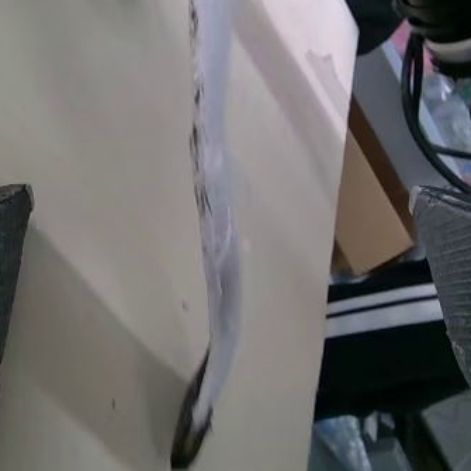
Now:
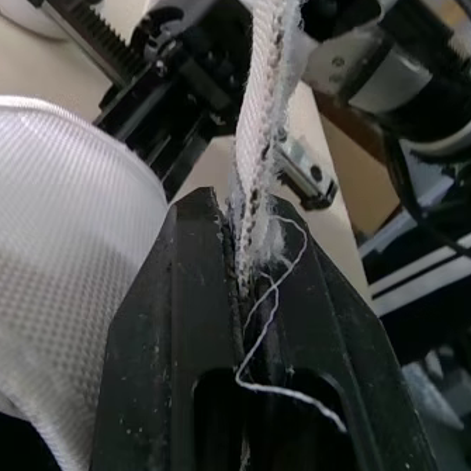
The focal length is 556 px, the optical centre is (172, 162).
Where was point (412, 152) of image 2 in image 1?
[432, 58]
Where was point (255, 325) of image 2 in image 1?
on the gripper
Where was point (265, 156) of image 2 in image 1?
moved
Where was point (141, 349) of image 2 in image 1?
on the gripper
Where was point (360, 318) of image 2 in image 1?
on the gripper
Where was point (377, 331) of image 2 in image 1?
on the gripper
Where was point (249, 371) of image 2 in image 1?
on the gripper
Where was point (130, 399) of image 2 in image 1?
on the gripper
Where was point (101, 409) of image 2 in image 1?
on the gripper
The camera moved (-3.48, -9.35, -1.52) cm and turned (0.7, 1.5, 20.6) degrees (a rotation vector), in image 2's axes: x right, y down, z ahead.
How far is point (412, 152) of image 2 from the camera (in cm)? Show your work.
Match in image 1: (432, 58)
Lens distortion: small
Corrected for the turn = (432, 58) rotated by (-0.7, -1.5, -20.6) degrees = (363, -15)
Parallax in y = -15 - 152 = -167 px
Pixels from centre = -15 - 162 = -177 px
Depth = (focal length · move down - pixels from centre · move ahead) / parallax = (556 · (-9.35) - (-177) · (-1.52)) / (-167) = (-5198.6 - 269.04) / (-167) = -5467.64 / (-167) = 32.7 cm
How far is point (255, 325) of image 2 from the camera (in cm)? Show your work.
Match in image 1: it moves with the camera, so can't triangulate
Depth ≈ 6.3 cm
